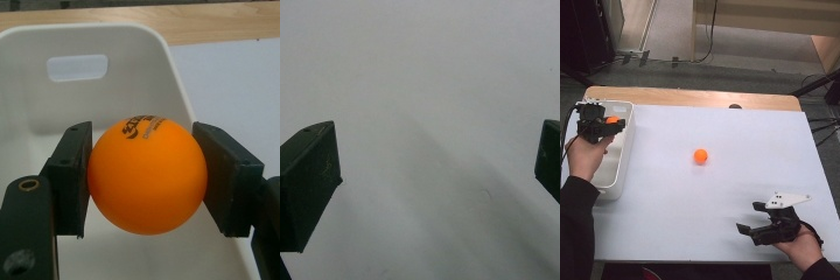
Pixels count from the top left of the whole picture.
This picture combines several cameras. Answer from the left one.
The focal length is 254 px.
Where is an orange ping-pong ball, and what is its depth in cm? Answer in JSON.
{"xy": [147, 175], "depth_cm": 7.7}
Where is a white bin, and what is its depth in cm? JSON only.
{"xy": [14, 92], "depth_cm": 16.5}
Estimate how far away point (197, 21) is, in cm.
34.9
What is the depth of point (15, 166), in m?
0.163
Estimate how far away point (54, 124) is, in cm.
20.8
